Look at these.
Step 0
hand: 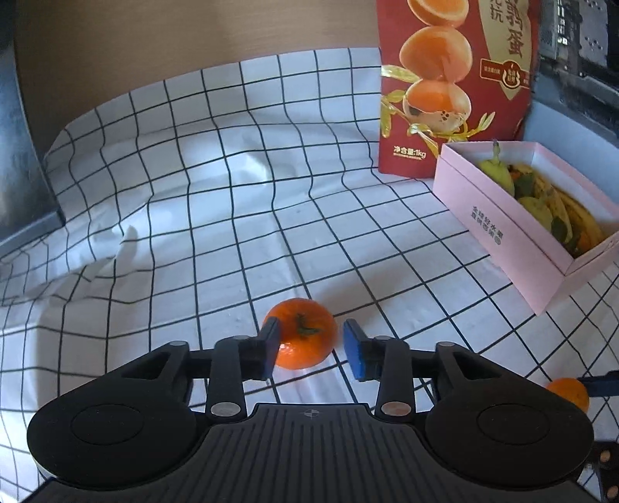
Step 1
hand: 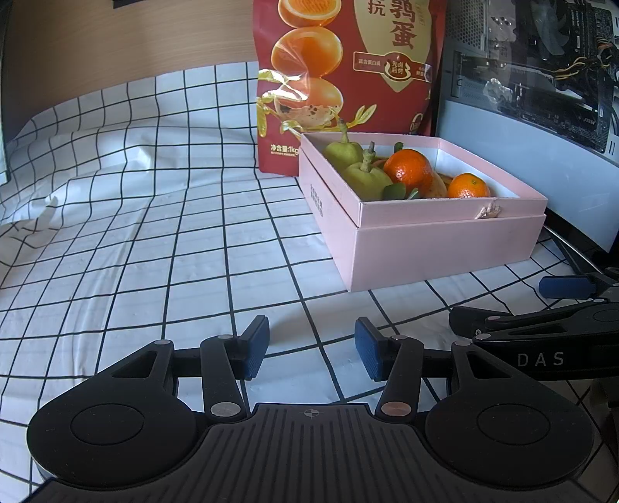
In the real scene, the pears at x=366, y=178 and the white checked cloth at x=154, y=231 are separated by 209 mm, point to point.
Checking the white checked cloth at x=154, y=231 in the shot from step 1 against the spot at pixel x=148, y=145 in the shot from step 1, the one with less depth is the white checked cloth at x=154, y=231 in the shot from step 1.
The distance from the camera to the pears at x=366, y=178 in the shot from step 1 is 211 mm.
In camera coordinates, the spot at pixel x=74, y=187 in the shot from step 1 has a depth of 287 mm.
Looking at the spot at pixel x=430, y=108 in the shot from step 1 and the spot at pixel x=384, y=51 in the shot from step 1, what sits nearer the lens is the spot at pixel x=384, y=51 in the shot from step 1.
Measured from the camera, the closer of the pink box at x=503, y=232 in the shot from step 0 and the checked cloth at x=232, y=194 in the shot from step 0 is the pink box.
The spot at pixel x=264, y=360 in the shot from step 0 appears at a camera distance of 92 mm.
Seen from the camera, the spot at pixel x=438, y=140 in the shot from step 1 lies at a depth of 345 mm.
